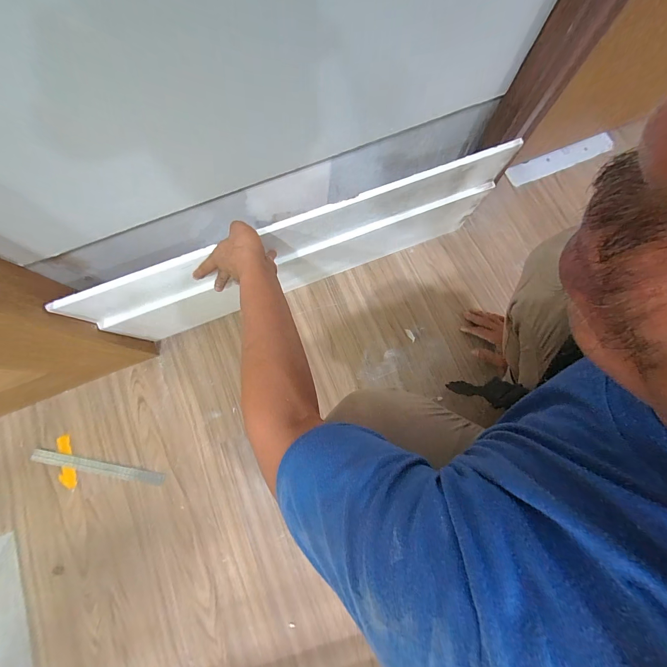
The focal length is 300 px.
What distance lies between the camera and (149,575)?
600 mm

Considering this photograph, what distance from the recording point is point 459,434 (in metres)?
0.346

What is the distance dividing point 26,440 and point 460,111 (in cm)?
106.2

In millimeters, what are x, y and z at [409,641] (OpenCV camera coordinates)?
(33, 134, 132)

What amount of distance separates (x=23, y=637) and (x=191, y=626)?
329 mm

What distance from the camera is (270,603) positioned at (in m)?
0.589

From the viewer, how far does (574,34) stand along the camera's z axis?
0.385 m

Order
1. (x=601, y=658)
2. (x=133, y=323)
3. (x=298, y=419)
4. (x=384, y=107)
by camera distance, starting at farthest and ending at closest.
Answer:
(x=133, y=323)
(x=384, y=107)
(x=298, y=419)
(x=601, y=658)

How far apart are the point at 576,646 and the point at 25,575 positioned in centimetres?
93.9

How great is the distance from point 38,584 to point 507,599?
89.7 cm

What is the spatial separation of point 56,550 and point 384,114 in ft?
3.263

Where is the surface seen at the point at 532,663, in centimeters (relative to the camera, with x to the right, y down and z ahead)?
(7.0, 11.6, 10.6)

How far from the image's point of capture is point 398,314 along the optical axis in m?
0.716

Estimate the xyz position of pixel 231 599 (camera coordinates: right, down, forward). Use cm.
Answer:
(-19.9, 52.0, 59.3)

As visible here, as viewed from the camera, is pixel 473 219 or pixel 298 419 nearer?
pixel 298 419

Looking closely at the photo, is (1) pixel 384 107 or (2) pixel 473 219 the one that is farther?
(2) pixel 473 219

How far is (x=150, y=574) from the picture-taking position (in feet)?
1.970

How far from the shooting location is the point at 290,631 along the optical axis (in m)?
0.576

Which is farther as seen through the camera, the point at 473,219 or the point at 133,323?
the point at 473,219

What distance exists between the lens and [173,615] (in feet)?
1.920

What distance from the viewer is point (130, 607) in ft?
1.927

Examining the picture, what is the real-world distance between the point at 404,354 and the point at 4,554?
923 mm

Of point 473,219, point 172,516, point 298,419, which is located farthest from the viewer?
point 473,219
